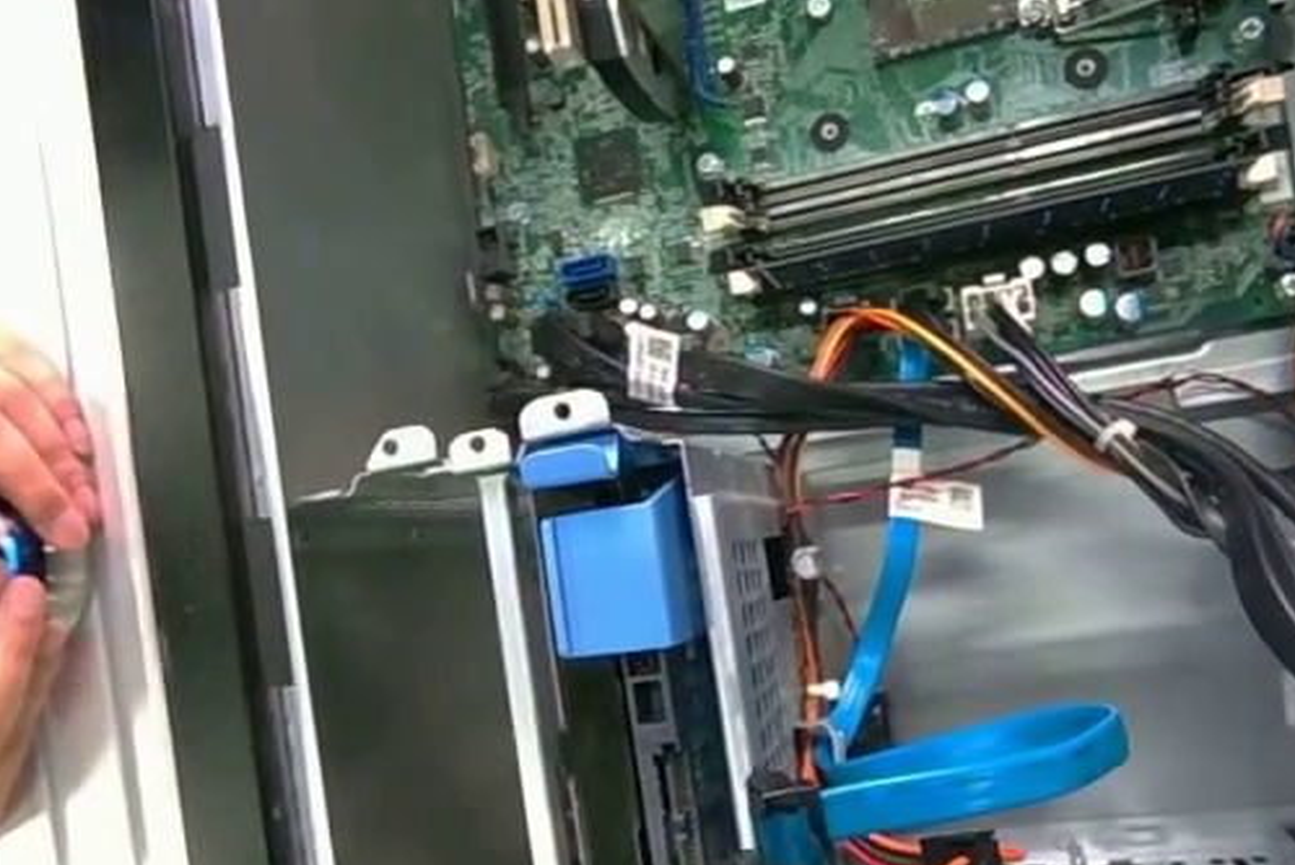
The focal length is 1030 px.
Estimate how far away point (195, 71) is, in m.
0.198
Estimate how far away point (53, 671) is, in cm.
40.7
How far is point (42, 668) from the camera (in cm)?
40.1
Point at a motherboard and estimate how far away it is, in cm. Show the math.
Pixel: (764, 112)
Opposite edges: (471, 135), (1288, 135)
Size in the image = 1288 - 471 = 817 px
Physical size ≈ 24.4 cm
Depth = focal length * physical size / size in the image = 1030 * 24.4 / 817 = 30.8 cm
